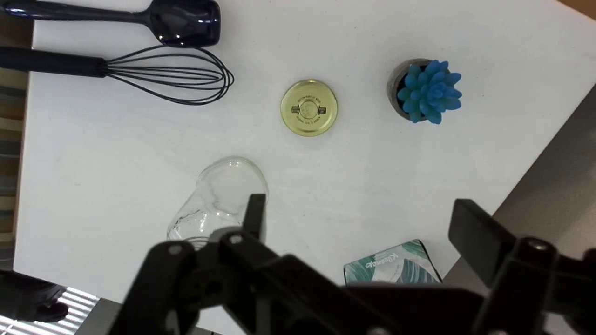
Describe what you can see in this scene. A white tabletop is seen from above with kitchen utensils, a round lid, a clear glass container, a small potted succulent and a patterned box spread across it. Black gripper parts reach in from the bottom of the view. Some striped material is visible beyond the left edge of the table.
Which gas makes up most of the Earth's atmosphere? Nitrogen
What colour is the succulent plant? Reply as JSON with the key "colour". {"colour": "blue"}
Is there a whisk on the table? Yes, there is.
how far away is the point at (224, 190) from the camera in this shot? 42.2cm
